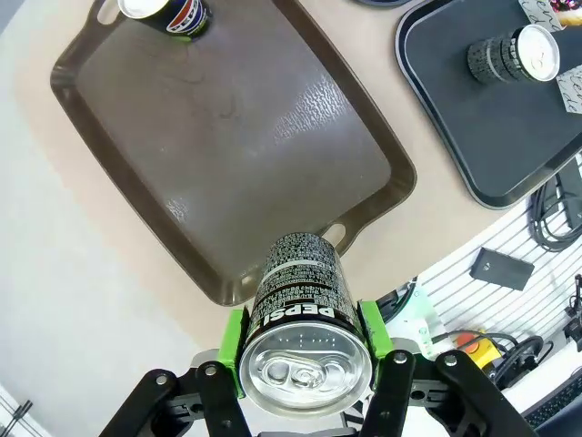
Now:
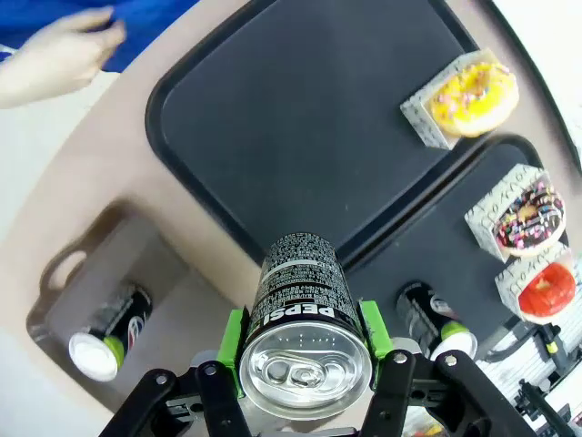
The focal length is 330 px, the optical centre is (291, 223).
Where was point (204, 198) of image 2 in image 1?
out of view
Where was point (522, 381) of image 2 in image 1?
[578, 276]
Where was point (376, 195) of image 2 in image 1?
out of view
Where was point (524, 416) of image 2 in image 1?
[570, 343]
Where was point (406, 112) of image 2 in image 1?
out of view
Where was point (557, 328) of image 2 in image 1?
out of view
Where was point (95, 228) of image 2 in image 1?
out of view
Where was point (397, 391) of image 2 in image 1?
on the gripper
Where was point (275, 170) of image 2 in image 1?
out of view
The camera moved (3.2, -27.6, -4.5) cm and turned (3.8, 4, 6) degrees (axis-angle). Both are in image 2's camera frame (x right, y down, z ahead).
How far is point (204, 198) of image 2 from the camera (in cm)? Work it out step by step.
Match in image 1: out of view, so can't triangulate
Depth ≈ 32.2 cm
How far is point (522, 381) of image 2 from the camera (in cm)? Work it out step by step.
Match in image 1: (578, 276)
Lens distortion: too large to triangulate
Depth ≈ 55.3 cm
